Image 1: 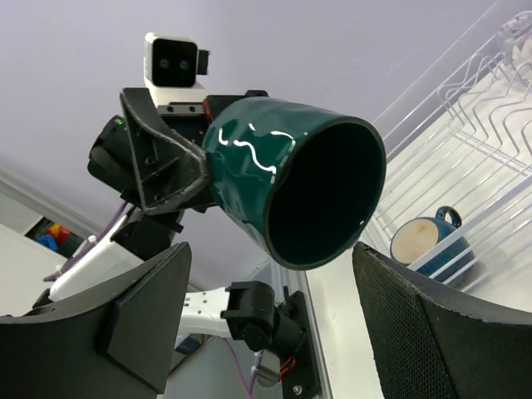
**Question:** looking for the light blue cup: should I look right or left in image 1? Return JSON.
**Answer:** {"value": "right"}

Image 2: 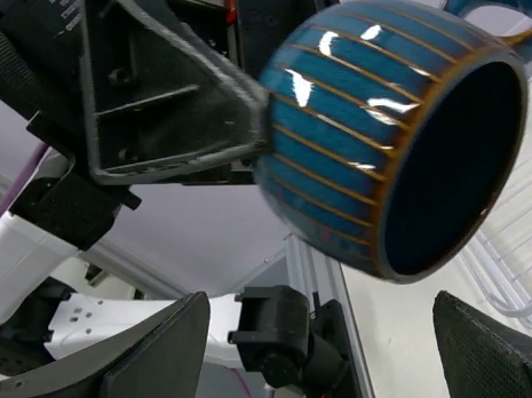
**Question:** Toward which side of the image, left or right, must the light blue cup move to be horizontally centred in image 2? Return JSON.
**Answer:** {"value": "left"}

